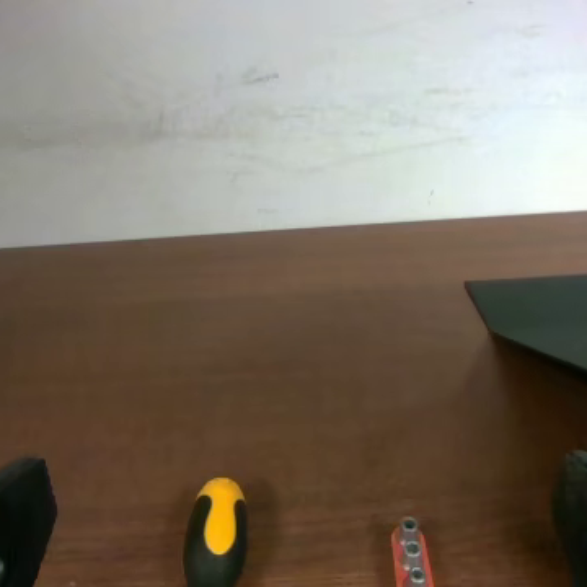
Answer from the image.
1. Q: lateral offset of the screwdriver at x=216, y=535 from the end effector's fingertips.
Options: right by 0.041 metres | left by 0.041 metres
left by 0.041 metres
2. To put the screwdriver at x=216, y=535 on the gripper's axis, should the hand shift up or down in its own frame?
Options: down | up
down
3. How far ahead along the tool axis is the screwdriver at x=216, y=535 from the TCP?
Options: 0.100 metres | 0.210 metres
0.100 metres
